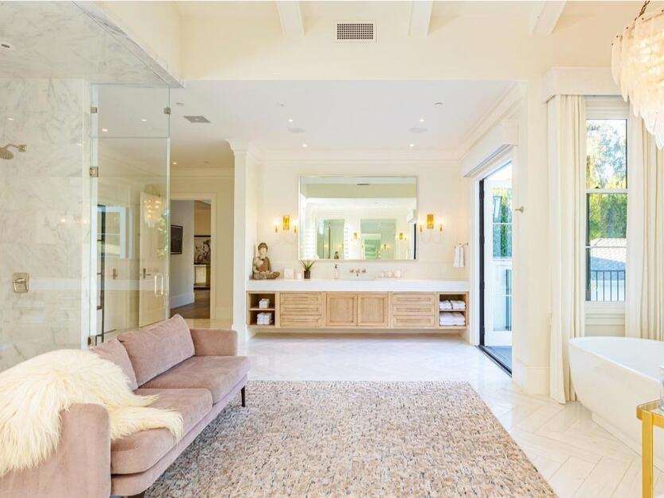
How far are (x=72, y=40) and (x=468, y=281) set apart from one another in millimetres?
5060

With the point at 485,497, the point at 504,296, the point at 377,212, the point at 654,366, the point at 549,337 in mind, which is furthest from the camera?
the point at 377,212

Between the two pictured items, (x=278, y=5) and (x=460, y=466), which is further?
(x=278, y=5)

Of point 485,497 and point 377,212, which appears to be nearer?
point 485,497

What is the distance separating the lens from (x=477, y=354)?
15.2 ft

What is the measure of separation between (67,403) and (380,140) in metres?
4.68

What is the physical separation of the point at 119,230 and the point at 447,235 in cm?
447

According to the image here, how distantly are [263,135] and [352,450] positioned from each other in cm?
421

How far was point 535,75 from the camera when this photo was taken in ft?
10.9

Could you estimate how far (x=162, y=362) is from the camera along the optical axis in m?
2.79

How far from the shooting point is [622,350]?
290 centimetres

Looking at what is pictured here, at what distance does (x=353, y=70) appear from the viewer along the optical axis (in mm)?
3548

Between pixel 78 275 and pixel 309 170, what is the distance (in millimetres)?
3564

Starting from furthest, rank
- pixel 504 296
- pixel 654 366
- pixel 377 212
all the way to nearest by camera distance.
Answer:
pixel 377 212 → pixel 504 296 → pixel 654 366

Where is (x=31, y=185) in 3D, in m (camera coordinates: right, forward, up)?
(-2.60, 3.51, 0.55)

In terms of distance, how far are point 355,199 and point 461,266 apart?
77.8 inches

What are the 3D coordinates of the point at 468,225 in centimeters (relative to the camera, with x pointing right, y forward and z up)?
(206, 539, 35)

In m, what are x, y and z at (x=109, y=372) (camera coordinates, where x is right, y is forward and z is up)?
(-1.17, 2.10, -0.66)

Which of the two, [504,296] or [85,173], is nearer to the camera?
[85,173]

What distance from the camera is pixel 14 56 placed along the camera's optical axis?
3225 mm

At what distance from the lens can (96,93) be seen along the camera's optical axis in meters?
3.61

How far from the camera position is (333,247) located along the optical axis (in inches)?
240

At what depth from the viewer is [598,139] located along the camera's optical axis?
3.27 meters
